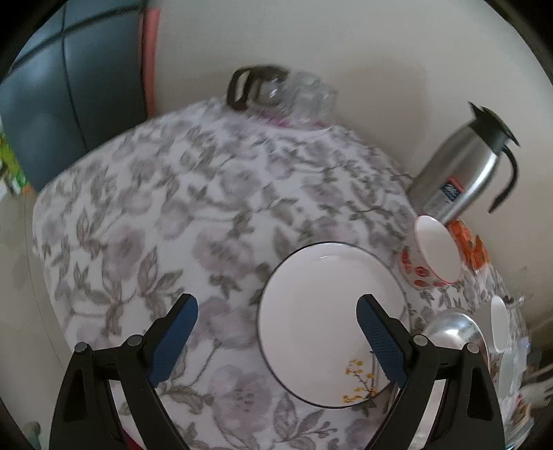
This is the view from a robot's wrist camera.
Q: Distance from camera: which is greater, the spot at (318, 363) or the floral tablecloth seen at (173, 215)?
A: The floral tablecloth seen at (173, 215) sits farther back.
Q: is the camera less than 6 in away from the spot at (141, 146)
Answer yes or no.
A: no
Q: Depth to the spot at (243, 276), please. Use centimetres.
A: Around 22.6 cm.
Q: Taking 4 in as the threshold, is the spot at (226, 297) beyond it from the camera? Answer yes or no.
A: yes
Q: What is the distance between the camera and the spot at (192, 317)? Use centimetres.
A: Maybe 9.8 cm.
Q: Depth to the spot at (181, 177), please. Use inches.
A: About 11.1 in from the camera.
